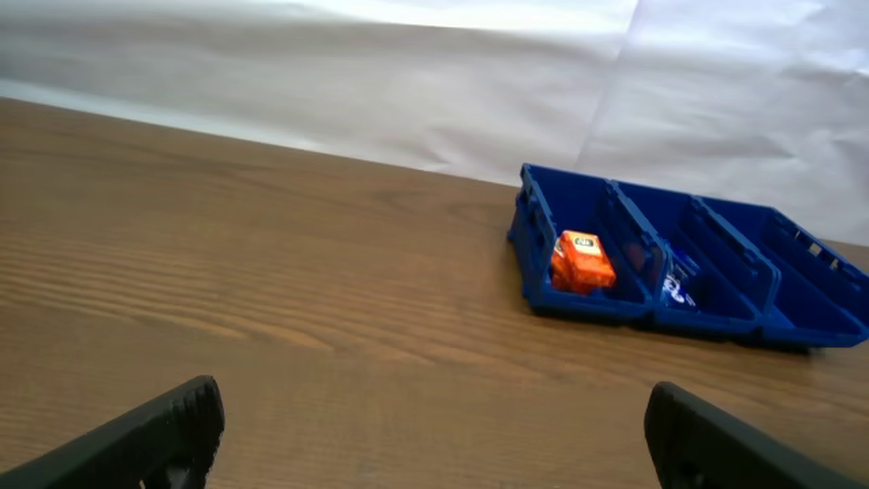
Operator: What's the distance from the claw tips to the tray near (761, 319)?
a: 402 mm
b: 594 mm
Robot: a
